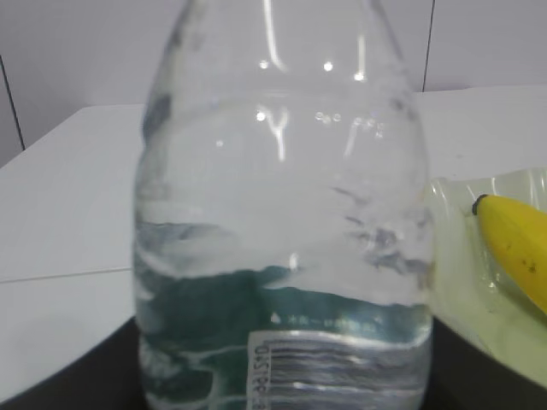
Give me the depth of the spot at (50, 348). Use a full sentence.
Relative to the camera, the spot at (50, 348) sits at a depth of 0.177 meters.
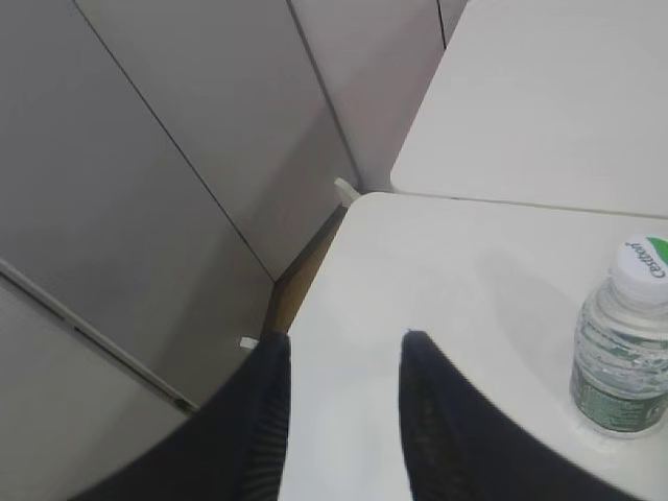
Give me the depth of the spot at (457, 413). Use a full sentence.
Relative to the camera, the spot at (457, 413) sits at a depth of 0.083 meters.
